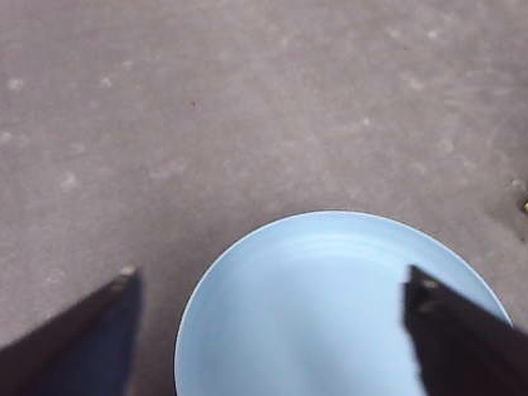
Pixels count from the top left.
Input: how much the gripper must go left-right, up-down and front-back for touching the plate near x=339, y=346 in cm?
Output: 4.1 centimeters to the right, then 15.7 centimeters down, then 18.2 centimeters forward
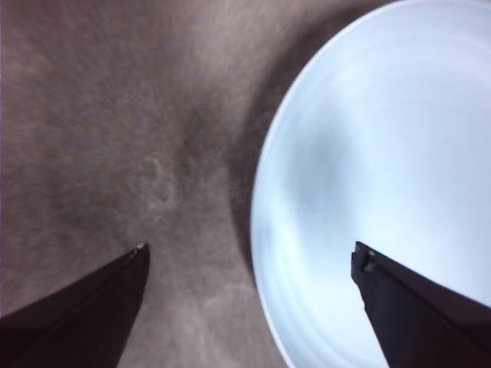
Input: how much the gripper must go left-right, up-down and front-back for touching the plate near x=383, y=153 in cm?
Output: 6.5 centimeters to the right, then 2.6 centimeters up, then 5.2 centimeters forward
